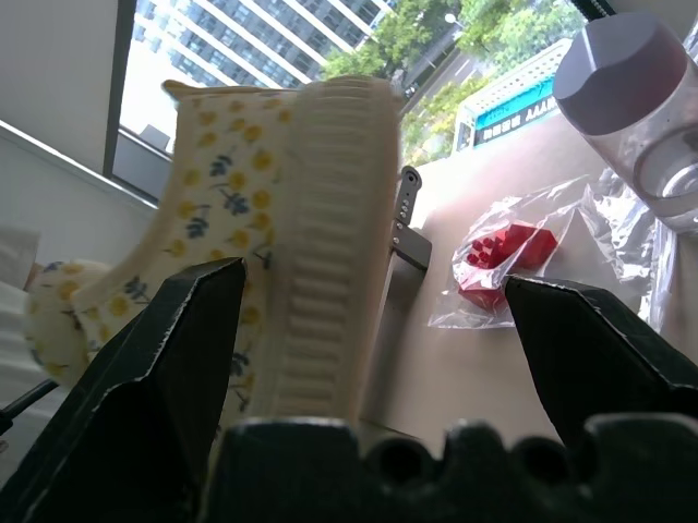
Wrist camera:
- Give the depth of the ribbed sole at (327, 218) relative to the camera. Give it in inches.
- 4.4 inches
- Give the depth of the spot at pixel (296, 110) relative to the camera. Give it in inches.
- 4.9 inches
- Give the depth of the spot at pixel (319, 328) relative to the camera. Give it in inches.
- 4.3 inches
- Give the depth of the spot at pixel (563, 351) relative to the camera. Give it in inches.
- 3.1 inches
